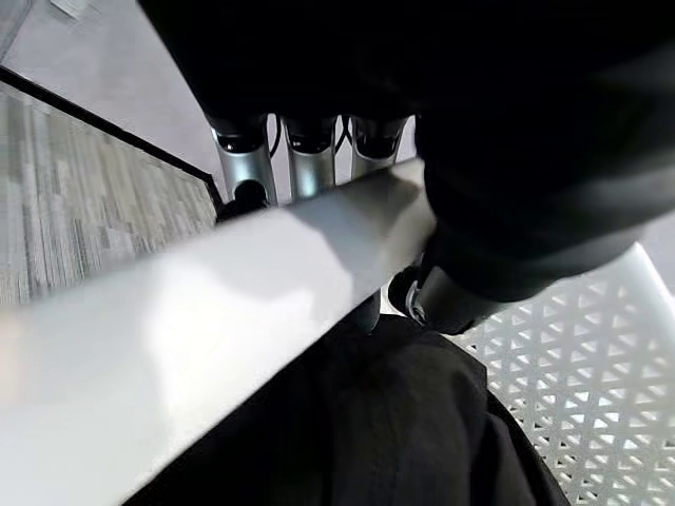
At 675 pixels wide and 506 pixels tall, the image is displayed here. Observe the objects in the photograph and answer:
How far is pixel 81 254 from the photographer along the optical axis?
2.890 ft

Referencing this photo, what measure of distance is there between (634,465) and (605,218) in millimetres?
227

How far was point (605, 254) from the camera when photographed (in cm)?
6.2

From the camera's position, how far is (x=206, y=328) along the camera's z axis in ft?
0.197

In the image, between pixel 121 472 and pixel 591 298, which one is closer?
pixel 121 472

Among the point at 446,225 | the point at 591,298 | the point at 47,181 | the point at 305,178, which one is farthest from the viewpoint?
the point at 47,181

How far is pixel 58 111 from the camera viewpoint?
1112 millimetres

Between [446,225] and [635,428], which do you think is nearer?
[446,225]

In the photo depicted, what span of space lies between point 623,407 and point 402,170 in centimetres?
20.1

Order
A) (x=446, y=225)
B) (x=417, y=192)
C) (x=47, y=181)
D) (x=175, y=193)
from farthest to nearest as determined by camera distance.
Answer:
(x=175, y=193), (x=47, y=181), (x=417, y=192), (x=446, y=225)

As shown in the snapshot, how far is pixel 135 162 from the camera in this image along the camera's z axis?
1307 mm

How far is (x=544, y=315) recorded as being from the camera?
7.82 inches

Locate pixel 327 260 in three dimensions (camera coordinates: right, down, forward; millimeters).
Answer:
(-4, -3, 76)

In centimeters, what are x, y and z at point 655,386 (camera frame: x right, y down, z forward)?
(16.7, 6.0, 17.7)

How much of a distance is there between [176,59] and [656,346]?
0.765 ft

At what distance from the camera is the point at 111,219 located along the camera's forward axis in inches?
40.70

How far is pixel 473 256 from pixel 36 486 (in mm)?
84

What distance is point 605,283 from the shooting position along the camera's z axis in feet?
0.563

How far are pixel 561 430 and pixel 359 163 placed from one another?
0.703 feet

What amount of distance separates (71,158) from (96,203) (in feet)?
0.596

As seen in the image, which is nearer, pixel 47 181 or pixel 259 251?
pixel 259 251

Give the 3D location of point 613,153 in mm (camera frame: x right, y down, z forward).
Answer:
(40, -18, 49)

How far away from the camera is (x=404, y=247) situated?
0.298ft
